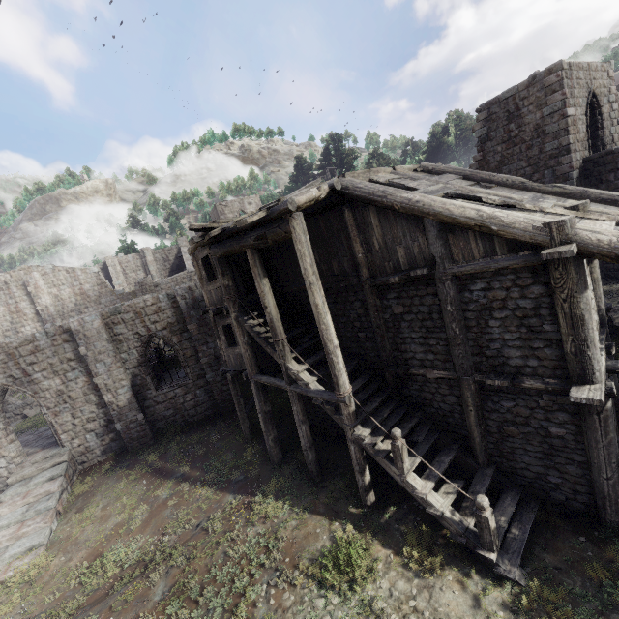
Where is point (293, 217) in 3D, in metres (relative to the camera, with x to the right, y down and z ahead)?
(-0.41, -2.38, 7.96)

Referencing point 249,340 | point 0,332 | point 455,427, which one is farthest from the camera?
point 0,332

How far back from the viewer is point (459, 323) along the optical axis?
7879 millimetres

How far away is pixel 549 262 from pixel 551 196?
4.64 metres

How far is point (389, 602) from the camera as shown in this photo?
23.1ft

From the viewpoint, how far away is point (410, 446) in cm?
1045

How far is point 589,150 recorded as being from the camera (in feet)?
52.6

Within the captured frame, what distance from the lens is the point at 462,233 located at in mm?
7332

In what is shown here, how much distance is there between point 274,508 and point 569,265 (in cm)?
1083

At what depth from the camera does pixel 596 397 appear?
5.94 metres

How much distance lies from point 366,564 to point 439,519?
85.1 inches

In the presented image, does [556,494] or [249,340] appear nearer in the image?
[556,494]

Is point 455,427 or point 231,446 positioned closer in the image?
point 455,427

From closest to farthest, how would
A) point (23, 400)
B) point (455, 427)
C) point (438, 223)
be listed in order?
point (438, 223), point (455, 427), point (23, 400)

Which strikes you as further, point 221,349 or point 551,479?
point 221,349

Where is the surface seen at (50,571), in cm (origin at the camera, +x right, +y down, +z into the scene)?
(-932, 942, 1115)

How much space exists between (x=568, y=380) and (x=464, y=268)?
321 cm

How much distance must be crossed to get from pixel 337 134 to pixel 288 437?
62.7 m

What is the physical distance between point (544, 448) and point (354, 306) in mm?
6130

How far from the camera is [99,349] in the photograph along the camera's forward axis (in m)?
15.4

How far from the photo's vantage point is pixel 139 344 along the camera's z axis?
16.3 meters

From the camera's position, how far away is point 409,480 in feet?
26.2

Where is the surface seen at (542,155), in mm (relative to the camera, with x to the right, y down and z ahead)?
(12189, -8084, 16219)
